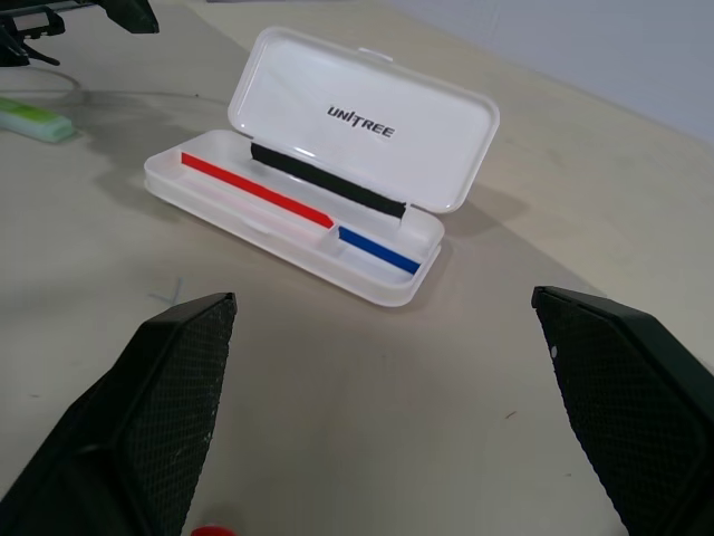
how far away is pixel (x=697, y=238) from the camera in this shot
34.5 cm.
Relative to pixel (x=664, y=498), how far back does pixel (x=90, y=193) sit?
21.9 cm.
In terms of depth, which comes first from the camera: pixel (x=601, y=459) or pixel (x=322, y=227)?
Pixel (x=601, y=459).
